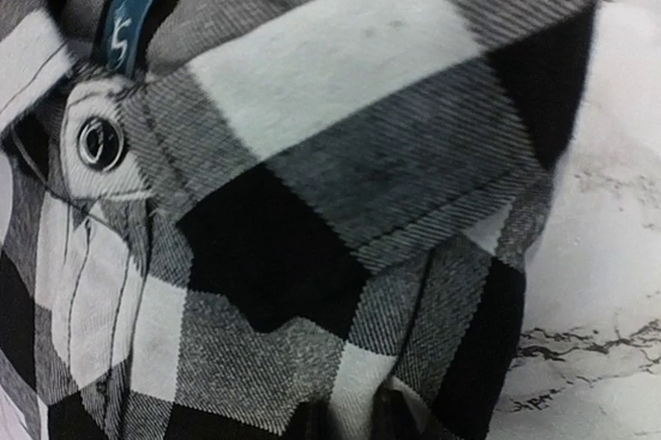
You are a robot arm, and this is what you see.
Question: To come at the dark button near (101, 140) from its side facing away from the gripper, should you approach it from its left or right, in the camera's view? Format: JSON
Answer: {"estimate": "left"}

Question: Suppose the dark button near (101, 140) was the goal and the gripper had been traveling to the left as the camera sees it. Has it stopped short or overshot? Format: JSON
Answer: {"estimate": "stopped short"}

